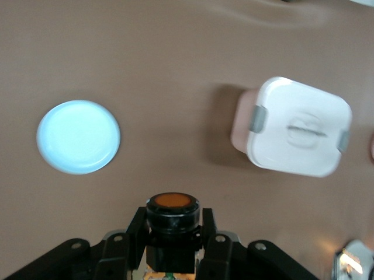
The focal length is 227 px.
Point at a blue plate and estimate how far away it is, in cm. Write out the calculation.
Location: (79, 137)
Endpoints: (78, 100), (78, 174)
Apparent size = 174 - 100 = 74 px
Actual size: about 18.9 cm
Distance = focal length * actual size / apparent size = 227 * 18.9 / 74 = 58.0 cm
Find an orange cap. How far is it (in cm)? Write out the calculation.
Location: (172, 201)
Endpoints: (154, 199), (191, 199)
Apparent size = 191 - 154 = 37 px
Actual size: about 2.6 cm
Distance = focal length * actual size / apparent size = 227 * 2.6 / 37 = 16.0 cm
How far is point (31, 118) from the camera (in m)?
0.541
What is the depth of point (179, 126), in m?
0.661
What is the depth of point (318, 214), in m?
0.910
